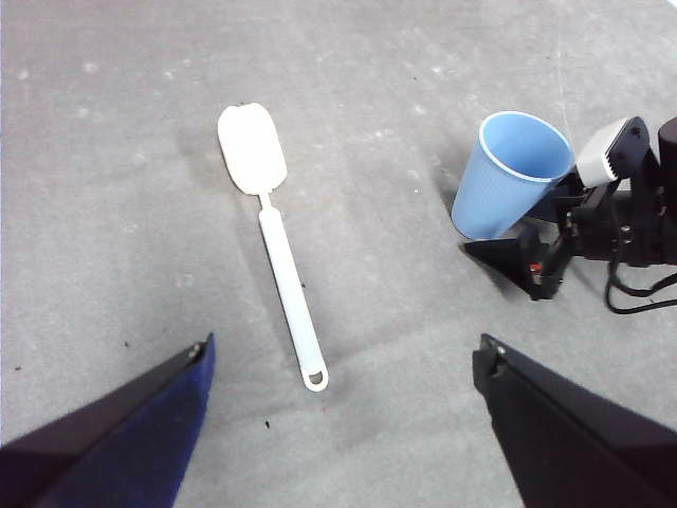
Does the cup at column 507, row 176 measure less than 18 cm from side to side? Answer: yep
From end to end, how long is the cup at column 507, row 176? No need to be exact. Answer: 12 cm
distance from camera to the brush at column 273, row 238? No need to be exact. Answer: 42 cm
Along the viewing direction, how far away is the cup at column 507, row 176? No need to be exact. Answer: 39 cm
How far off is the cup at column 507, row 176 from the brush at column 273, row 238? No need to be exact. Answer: 20 cm
